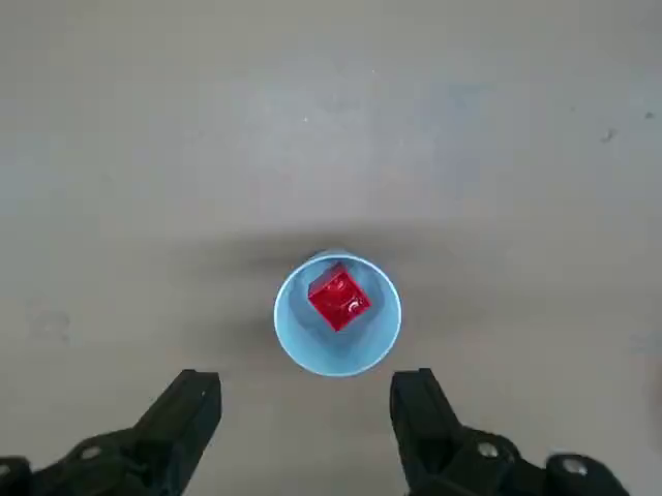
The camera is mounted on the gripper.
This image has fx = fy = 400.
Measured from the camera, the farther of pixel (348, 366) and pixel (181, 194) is pixel (181, 194).
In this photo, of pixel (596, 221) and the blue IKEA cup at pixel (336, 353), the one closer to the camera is the blue IKEA cup at pixel (336, 353).
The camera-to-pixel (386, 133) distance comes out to 30.3 cm.
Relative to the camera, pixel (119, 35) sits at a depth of 28.4 cm.
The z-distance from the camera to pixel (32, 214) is 30.1 cm.
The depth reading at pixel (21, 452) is 33.1 cm.
